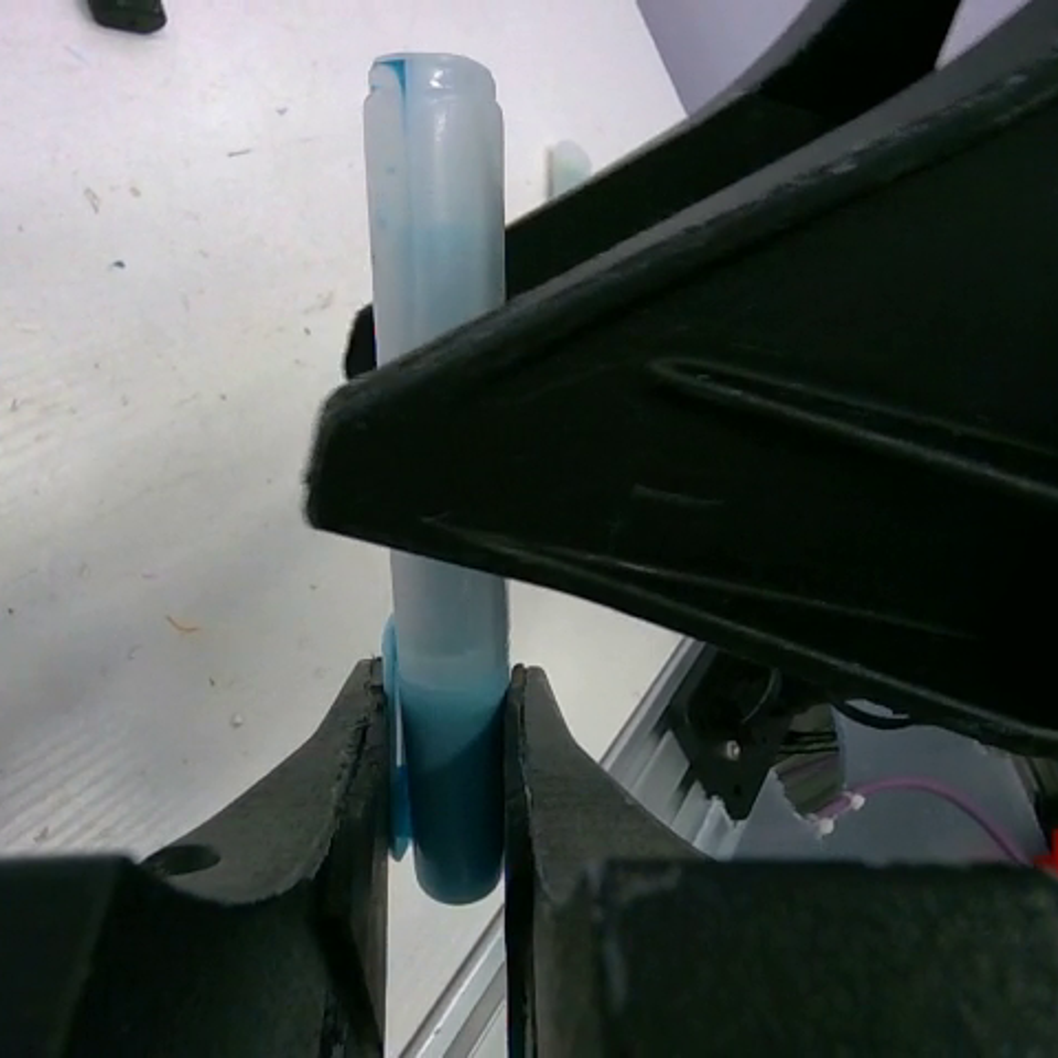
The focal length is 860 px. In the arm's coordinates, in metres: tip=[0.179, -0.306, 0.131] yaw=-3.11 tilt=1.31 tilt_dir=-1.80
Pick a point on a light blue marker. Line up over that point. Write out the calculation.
Light blue marker: at (433, 133)
Spot straight below the gripper: (162, 744)
Offset right in the picture ≈ -0.055 m, ignoring height (the point only appears right of the landing spot because of the viewpoint)
Offset up in the picture ≈ 0.045 m
Picture right, in the arm's axes = (cos(yaw), sin(yaw)) = (cos(-3.11), sin(-3.11)) = (-1.000, -0.032)
Picture up, in the arm's axes = (-sin(yaw), cos(yaw)) = (0.032, -1.000)
Move = offset right × picture right + offset up × picture up = -0.055 × (-1.000, -0.032) + 0.045 × (0.032, -1.000) = (0.056, -0.043) m
Goal = tip + move = (0.179, -0.306) + (0.056, -0.043) = (0.235, -0.349) m
Length of the move = √(0.056² + (-0.043)²) = 0.071 m
Lined up already (within 0.02 m)? 0.071 ≥ 0.02, so no
